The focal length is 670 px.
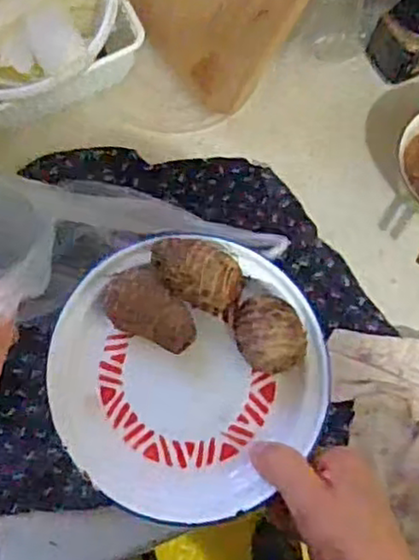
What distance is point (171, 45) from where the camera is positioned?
1.960ft

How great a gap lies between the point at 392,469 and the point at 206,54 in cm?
37.5

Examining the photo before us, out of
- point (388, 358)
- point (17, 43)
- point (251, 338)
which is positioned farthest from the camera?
point (388, 358)

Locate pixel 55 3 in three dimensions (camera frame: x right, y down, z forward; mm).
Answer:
(-125, -223, 520)

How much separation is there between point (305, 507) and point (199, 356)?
10.5cm

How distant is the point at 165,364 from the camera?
1.365 ft

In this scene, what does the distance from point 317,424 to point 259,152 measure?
30.5 centimetres

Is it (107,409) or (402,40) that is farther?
(402,40)

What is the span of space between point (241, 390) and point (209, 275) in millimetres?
75

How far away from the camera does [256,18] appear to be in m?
0.528

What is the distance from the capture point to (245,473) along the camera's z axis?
40.0cm

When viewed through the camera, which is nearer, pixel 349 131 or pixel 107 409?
pixel 107 409

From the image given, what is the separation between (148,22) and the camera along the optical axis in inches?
23.43

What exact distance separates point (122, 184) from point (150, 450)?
0.285 metres

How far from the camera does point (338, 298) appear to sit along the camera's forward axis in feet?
1.944

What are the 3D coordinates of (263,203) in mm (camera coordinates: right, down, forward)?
(48, -70, 605)

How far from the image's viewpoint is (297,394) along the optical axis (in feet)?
1.351

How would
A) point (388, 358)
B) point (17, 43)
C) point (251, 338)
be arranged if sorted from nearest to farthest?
point (251, 338) < point (17, 43) < point (388, 358)

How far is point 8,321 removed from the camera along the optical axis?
0.347 m

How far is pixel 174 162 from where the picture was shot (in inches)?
25.00

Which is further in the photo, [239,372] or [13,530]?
[13,530]

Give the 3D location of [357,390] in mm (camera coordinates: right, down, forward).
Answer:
(119, 88, 566)

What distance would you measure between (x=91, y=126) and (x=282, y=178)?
0.185 m
